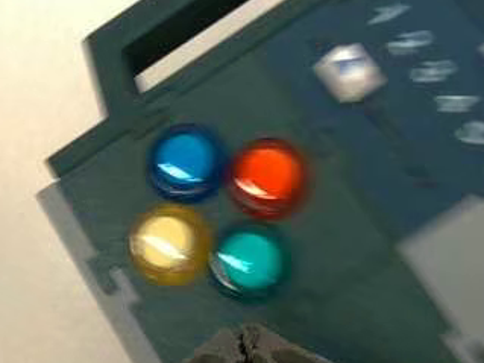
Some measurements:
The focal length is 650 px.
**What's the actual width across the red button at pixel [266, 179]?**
1 inch.

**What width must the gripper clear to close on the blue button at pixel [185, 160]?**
1 inch.

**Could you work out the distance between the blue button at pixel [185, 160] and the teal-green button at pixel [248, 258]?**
2 inches.

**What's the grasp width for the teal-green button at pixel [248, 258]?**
1 inch.

